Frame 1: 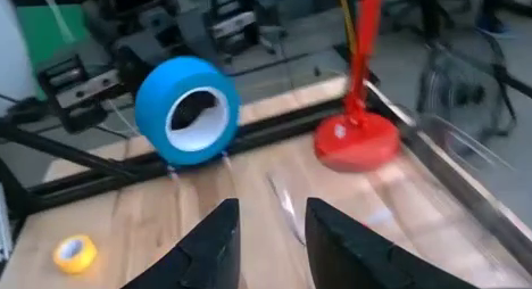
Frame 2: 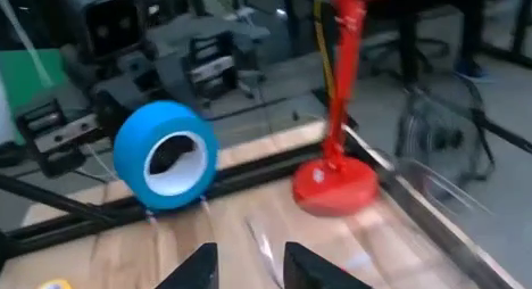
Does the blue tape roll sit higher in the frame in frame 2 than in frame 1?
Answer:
No
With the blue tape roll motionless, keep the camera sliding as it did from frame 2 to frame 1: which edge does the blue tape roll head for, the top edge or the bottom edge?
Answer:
The top edge
